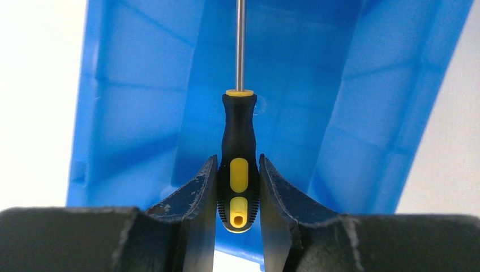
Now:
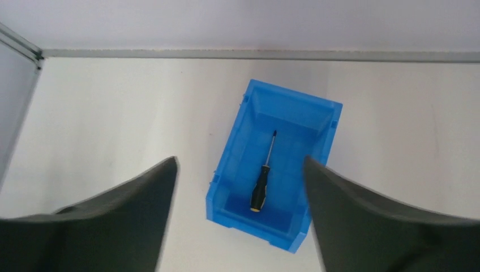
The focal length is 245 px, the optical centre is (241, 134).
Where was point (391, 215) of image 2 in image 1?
on the gripper
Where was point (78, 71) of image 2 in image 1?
out of view
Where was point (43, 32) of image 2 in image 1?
out of view
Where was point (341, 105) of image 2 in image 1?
out of view
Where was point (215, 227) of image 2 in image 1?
hidden
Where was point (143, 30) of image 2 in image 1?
out of view
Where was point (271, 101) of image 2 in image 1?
out of view
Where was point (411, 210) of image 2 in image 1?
on the gripper
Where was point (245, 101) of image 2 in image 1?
out of view
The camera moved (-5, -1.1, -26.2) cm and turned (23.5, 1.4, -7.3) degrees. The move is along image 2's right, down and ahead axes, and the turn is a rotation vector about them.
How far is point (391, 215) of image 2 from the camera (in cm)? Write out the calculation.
Match in image 1: it moves with the camera, so can't triangulate
Depth ≈ 6.6 cm
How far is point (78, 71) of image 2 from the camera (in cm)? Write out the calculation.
Match in image 1: out of view, so can't triangulate
Depth ≈ 59.0 cm
